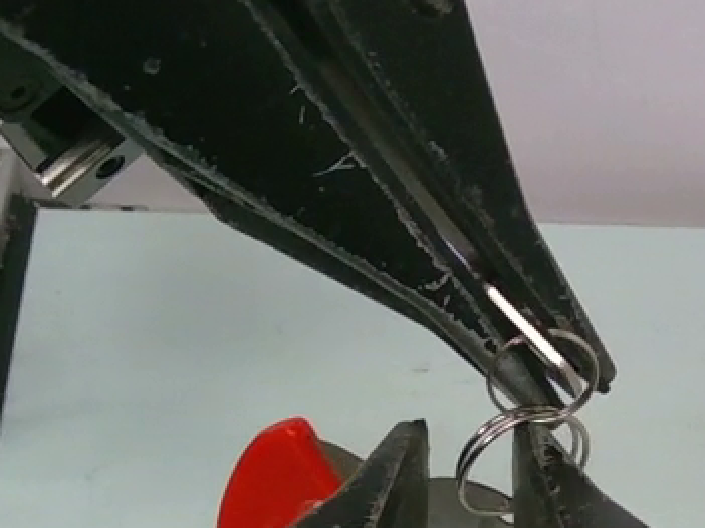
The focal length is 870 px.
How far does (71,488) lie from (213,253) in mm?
216

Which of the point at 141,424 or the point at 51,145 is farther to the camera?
the point at 141,424

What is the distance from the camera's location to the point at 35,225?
630 millimetres

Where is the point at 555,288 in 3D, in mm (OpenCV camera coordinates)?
(32, 4, 132)

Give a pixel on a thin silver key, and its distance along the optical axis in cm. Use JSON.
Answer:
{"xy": [523, 322], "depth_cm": 13.2}

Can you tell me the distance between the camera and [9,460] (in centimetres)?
46.1

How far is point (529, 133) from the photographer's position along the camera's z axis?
741 mm

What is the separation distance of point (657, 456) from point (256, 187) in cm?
46.4

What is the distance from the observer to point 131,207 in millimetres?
700

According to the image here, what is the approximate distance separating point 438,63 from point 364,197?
20 mm

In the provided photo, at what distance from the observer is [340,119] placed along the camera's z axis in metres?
0.11

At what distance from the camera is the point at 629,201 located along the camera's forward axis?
0.80m

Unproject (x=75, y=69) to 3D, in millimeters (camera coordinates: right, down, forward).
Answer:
(-27, -19, 92)

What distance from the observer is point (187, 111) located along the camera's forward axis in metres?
0.10

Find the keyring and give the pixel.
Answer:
[278, 478]

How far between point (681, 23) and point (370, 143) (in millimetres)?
663

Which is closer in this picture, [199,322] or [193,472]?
[193,472]

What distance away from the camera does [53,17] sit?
88 millimetres

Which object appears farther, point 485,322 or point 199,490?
point 199,490
